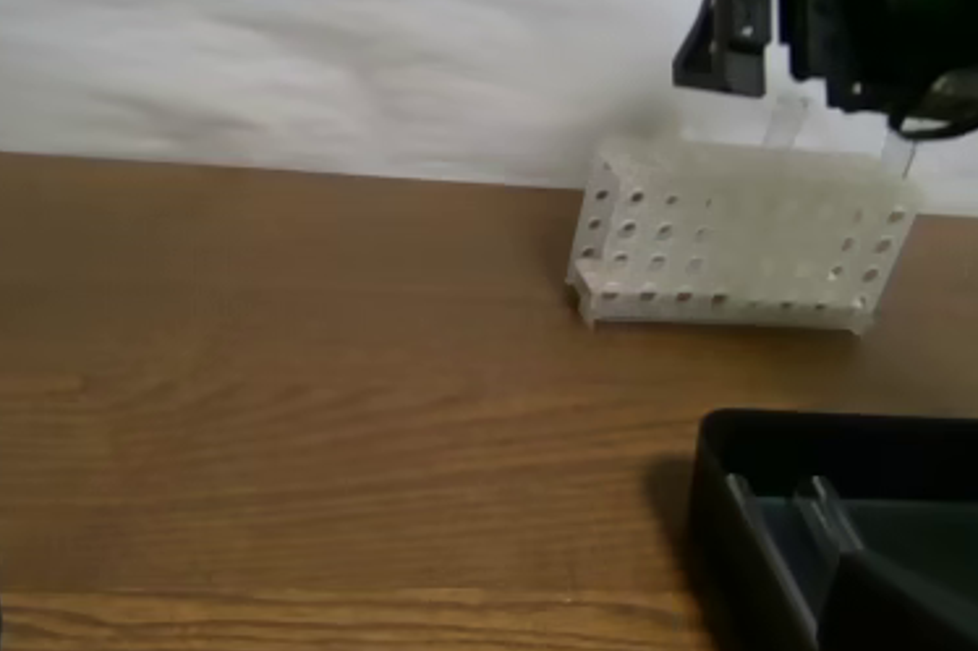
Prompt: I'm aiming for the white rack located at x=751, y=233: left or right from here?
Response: right

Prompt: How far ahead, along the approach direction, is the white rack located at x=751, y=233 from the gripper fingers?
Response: approx. 37.4 centimetres

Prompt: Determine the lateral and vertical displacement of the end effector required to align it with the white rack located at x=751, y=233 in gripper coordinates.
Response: 18.4 centimetres to the right and 10.8 centimetres down

